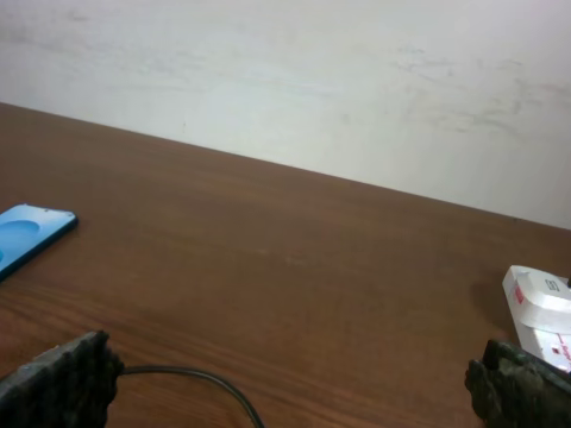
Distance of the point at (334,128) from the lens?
59.6 cm.
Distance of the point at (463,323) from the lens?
35.9 cm.
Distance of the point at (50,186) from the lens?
49.6 cm.
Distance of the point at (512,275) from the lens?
39.7 cm.
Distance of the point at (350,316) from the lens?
35.2 cm.
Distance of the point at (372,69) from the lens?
54.2 cm.
